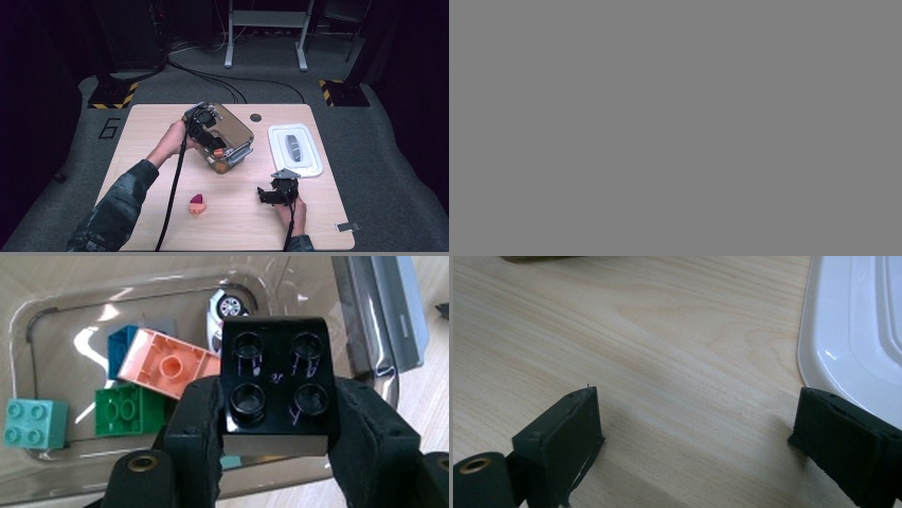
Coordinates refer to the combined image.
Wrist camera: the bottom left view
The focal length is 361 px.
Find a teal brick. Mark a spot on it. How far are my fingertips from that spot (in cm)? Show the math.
Where the fingertips would meet: at (275, 412), depth ≈ 11.4 cm
Teal brick: at (37, 422), depth ≈ 23.3 cm
Ahead = object depth − fingertip depth = 23.3 − 11.4 = 11.9 cm
Right of the fingertips ≈ -14.5 cm
Down from the fingertips ≈ 1.5 cm
Distance = √(ahead² + right² + down²) = √(11.9² + (-14.5)² + 1.5²) = 18.8 cm
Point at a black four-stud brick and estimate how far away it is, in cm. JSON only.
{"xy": [275, 384], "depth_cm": 10.4}
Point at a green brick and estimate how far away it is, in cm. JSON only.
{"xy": [125, 412], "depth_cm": 23.4}
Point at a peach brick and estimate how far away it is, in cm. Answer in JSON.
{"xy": [171, 362], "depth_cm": 20.6}
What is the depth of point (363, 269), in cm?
14.7
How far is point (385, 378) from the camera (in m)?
0.14
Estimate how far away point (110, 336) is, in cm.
25.1
